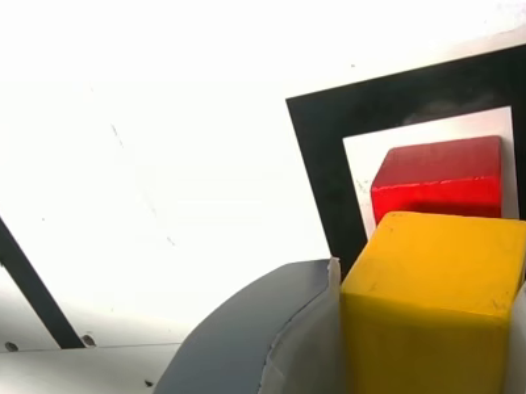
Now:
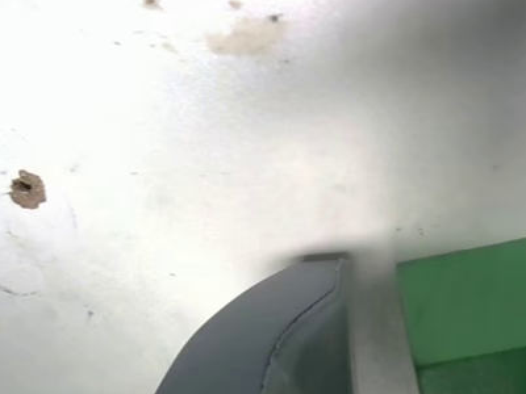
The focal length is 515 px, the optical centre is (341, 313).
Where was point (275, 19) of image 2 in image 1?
out of view
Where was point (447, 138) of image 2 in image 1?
out of view
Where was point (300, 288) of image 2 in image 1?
moved
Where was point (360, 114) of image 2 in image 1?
out of view
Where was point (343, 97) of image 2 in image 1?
out of view
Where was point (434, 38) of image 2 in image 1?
out of view
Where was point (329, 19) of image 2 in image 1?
out of view
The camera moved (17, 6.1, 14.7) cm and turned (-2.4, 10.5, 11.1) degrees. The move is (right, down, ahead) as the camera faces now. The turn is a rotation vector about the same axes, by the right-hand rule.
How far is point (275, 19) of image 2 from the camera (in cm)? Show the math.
Match in image 1: out of view, so can't triangulate
Depth ≈ 10.2 cm
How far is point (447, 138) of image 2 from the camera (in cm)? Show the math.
Match in image 1: out of view, so can't triangulate
Depth ≈ 11.8 cm
